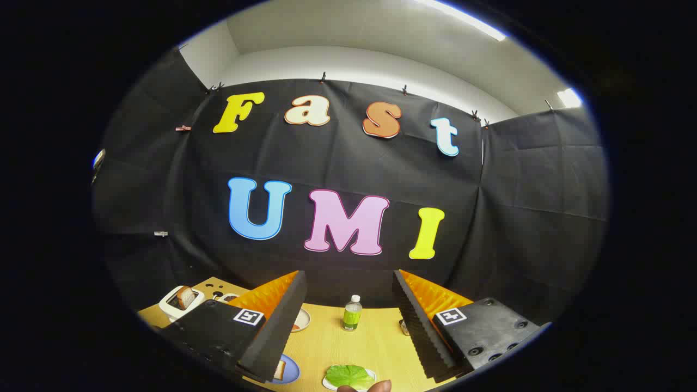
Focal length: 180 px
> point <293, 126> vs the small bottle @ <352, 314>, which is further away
point <293, 126>
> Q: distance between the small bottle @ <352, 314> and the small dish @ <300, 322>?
around 24.0 centimetres
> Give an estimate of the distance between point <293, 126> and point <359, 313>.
around 95.3 centimetres
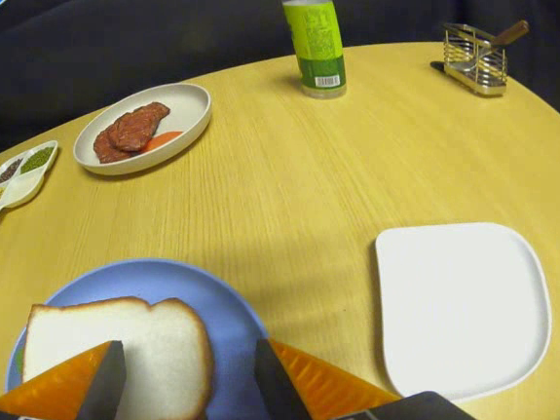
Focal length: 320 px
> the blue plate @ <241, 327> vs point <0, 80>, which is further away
point <0, 80>
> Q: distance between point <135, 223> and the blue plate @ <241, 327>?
around 17.1 centimetres
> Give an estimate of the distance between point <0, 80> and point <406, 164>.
around 71.2 centimetres
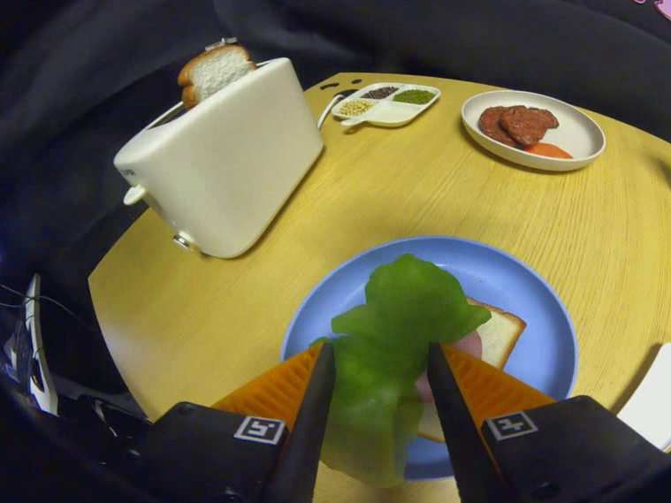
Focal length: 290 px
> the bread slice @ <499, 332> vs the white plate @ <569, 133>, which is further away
the white plate
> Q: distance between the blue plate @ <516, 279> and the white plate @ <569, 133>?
around 30.3 centimetres
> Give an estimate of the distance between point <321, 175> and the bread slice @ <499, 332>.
around 29.1 centimetres
